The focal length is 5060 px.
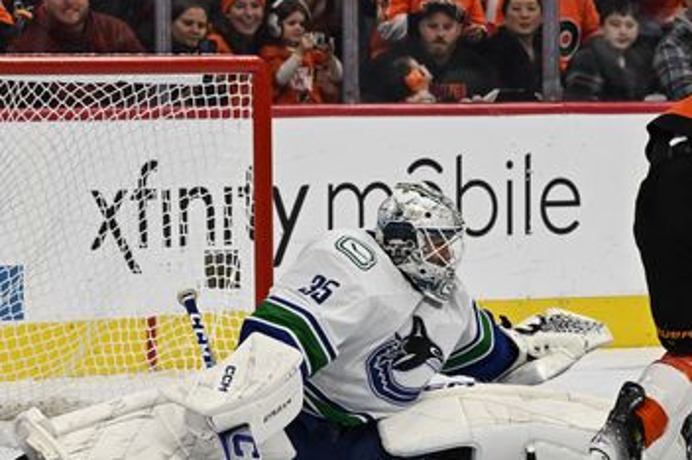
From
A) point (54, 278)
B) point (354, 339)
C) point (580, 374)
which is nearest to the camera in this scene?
point (354, 339)

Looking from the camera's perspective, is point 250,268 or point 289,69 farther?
point 289,69

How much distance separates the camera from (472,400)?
1148 centimetres

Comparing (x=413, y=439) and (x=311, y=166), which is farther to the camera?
(x=311, y=166)

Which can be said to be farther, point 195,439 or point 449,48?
point 449,48

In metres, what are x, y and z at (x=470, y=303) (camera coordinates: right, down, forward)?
(0.29, 0.17, 11.71)

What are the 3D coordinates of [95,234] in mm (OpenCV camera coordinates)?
(-687, 13, 13888)

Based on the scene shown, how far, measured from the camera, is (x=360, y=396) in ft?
36.6

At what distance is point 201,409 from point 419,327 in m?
0.96

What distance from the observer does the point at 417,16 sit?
19.3 metres

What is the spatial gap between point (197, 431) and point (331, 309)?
0.39 metres

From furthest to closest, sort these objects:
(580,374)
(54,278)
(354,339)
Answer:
(580,374), (54,278), (354,339)

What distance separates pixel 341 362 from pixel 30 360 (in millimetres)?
3066

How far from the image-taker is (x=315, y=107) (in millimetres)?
17841

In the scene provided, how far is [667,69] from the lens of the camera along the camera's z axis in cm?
1993

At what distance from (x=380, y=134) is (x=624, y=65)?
209cm

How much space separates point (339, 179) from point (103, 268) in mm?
4025

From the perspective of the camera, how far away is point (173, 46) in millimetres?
18593

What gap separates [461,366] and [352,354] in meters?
1.01

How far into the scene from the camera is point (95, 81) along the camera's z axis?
14.0 meters

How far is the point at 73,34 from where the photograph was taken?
60.0ft

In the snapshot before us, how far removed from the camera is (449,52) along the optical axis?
762 inches

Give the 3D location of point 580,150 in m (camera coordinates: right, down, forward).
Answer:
(0.87, -0.29, 18.64)
